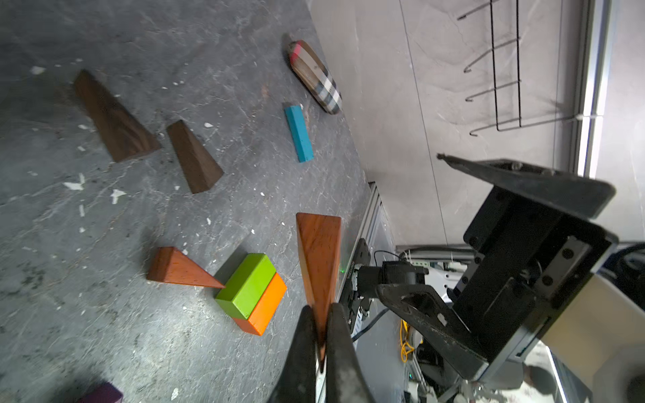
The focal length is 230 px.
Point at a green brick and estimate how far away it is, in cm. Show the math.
Location: (238, 298)
Edge pixels: (232, 275), (262, 294)
Apparent size = √((262 - 232)² + (294 - 275)²) = 36 px
Actual size ≈ 3.8 cm
Distance = focal length × actual size / apparent size = 230 × 3.8 / 36 = 24.3 cm
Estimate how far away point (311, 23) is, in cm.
49.9
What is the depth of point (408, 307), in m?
0.153
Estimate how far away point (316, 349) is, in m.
0.075
